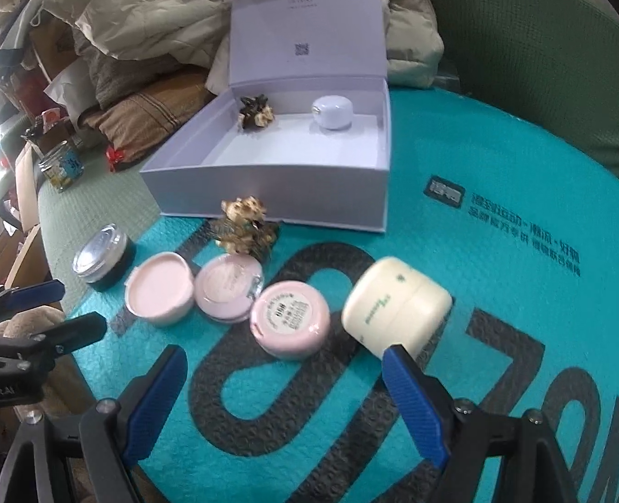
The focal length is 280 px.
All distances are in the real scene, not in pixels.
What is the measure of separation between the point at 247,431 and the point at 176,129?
0.45m

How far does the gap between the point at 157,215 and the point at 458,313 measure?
30.1 cm

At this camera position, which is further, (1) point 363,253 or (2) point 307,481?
(1) point 363,253

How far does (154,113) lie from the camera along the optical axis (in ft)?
1.22

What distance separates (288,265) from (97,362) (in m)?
0.18

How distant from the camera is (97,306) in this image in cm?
20.5

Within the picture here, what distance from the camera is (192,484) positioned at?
0.381ft

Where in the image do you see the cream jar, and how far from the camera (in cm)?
(397,310), 13.1 cm

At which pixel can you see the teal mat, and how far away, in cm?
[493,173], 26.0 cm

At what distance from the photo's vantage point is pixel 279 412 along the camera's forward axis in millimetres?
147

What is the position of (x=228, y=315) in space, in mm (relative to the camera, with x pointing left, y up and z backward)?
(55, -43, -181)

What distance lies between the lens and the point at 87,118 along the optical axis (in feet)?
1.33

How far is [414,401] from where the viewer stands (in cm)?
7.8

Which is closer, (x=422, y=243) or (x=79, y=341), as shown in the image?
(x=79, y=341)

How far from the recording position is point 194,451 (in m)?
0.13

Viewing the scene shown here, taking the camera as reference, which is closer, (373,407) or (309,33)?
(373,407)

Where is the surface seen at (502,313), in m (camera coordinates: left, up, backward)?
(-0.142, -0.042, -0.167)

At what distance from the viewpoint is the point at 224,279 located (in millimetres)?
198

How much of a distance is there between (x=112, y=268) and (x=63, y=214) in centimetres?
27.5
